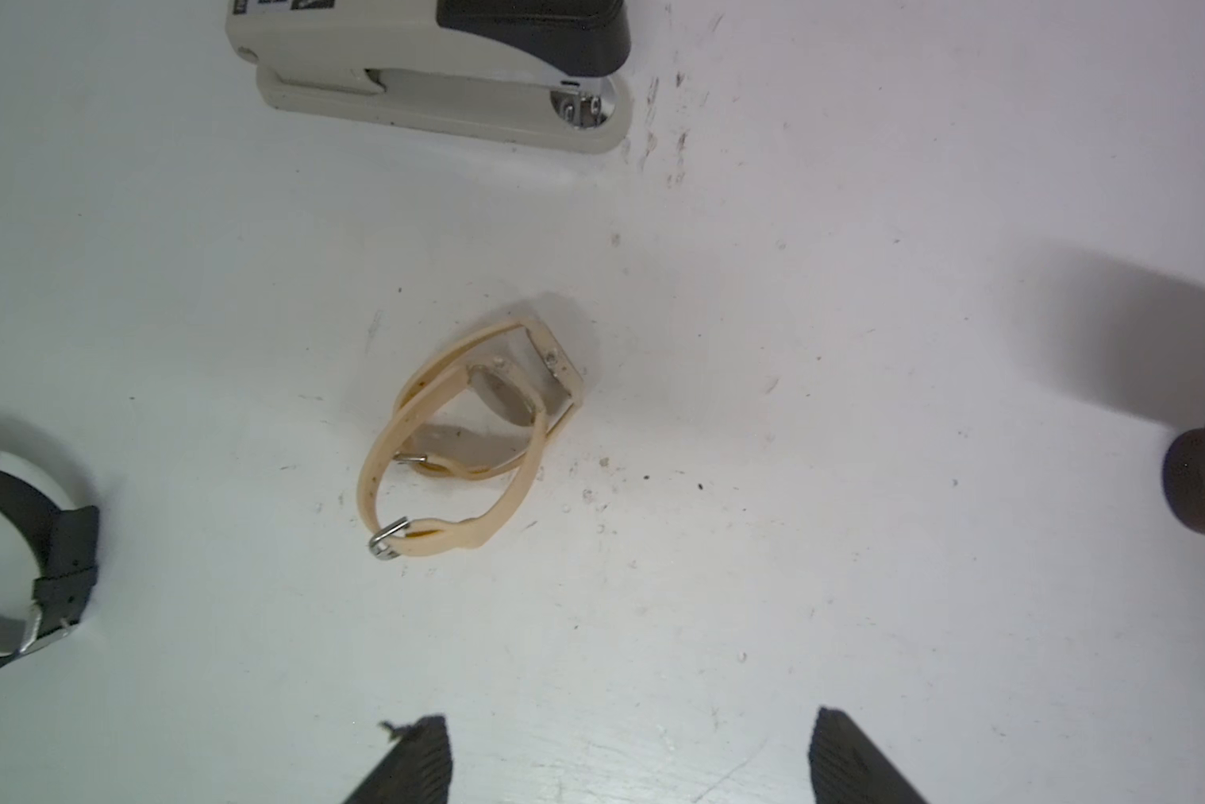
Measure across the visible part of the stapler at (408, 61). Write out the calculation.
Real size ≈ 14.5 cm
Edge pixels: (245, 61), (625, 61)
Size in pixels = 625 - 245 = 380 px
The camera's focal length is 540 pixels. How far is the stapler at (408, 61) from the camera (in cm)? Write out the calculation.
Depth = focal length × real size / size in pixels = 540 × 14.5 / 380 = 20.6 cm
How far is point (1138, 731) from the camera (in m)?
0.248
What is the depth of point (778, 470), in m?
0.237
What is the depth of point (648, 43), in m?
0.245
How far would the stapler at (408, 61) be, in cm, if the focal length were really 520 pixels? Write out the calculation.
Depth = focal length × real size / size in pixels = 520 × 14.5 / 380 = 19.8 cm
